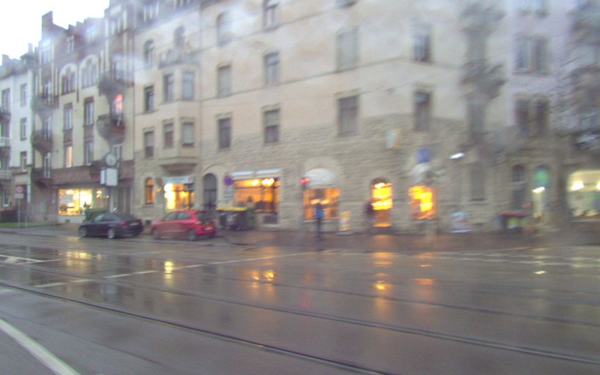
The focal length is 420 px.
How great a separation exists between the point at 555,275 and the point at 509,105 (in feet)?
57.9

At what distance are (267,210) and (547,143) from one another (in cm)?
1636

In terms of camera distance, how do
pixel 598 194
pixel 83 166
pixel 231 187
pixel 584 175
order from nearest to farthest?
pixel 231 187, pixel 598 194, pixel 584 175, pixel 83 166

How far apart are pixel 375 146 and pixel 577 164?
12.5 m

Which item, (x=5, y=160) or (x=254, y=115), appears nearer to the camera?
(x=254, y=115)

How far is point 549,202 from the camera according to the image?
25313mm

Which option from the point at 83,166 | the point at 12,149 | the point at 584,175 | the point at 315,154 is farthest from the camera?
the point at 12,149

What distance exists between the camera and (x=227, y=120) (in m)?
27.7

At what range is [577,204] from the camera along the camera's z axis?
2561cm

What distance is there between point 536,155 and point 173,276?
23.6m

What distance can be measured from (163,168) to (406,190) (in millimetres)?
17302

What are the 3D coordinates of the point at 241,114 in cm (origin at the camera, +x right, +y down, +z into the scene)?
(-372, -452, 2672)

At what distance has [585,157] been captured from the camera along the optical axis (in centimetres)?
2519

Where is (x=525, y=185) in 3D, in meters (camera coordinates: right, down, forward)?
(12.51, -0.10, 24.85)

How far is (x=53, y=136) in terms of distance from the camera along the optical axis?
38875mm

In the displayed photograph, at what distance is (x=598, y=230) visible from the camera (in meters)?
25.4

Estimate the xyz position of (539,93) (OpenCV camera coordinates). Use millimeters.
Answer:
(13403, -5137, 25257)

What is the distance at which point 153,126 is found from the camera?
31.2 m

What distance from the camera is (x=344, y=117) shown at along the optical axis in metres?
23.4

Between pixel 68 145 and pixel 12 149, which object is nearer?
pixel 68 145

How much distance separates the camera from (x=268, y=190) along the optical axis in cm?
3204

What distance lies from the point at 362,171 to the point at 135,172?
62.0 feet
